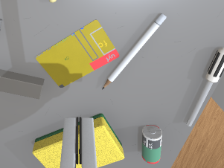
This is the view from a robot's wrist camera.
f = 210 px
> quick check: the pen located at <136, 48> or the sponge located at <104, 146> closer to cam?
The pen
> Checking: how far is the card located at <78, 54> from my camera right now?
24.2 cm
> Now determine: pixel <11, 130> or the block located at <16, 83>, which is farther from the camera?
Pixel <11, 130>
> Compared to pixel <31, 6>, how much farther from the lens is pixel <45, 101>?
7.2 cm
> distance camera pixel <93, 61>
25.0 cm
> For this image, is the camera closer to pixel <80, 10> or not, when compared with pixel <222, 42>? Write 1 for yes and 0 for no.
1
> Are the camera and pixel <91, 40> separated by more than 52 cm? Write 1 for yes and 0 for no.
0
